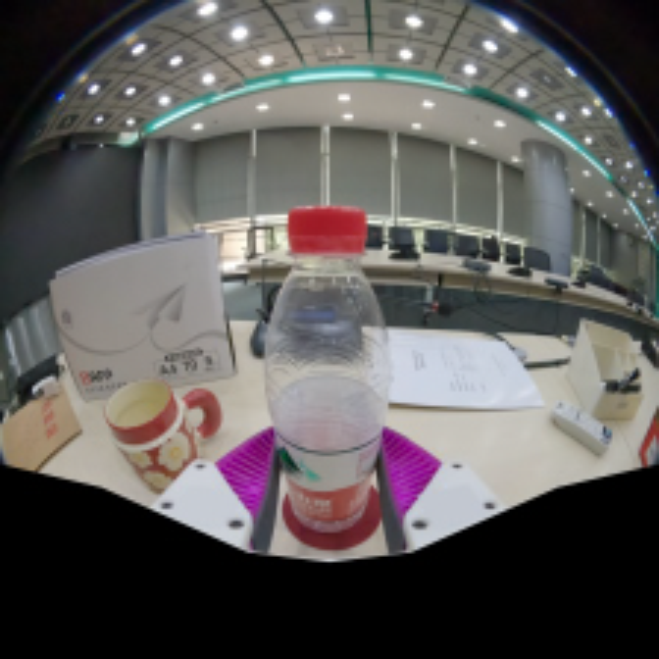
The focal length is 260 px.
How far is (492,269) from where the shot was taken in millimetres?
1630

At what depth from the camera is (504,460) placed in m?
0.213

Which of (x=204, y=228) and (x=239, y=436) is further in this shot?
(x=204, y=228)

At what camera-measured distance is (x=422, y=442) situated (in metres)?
0.261

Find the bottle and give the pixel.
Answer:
(328, 369)

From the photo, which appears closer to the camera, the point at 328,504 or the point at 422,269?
the point at 328,504

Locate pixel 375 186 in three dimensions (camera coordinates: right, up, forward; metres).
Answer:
(0.834, 2.681, 4.309)

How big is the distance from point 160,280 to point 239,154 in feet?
16.649

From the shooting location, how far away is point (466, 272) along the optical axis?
4.641ft

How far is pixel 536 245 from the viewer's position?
3009mm

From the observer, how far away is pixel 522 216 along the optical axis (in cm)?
443.9

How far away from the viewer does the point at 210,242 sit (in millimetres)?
300

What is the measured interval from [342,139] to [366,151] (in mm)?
508

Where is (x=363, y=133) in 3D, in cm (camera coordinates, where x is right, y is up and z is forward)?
(61.9, 373.4, 385.6)

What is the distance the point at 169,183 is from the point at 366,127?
3.731 m

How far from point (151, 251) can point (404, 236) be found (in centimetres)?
474.0

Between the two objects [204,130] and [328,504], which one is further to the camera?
[204,130]

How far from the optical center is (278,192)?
4245 millimetres
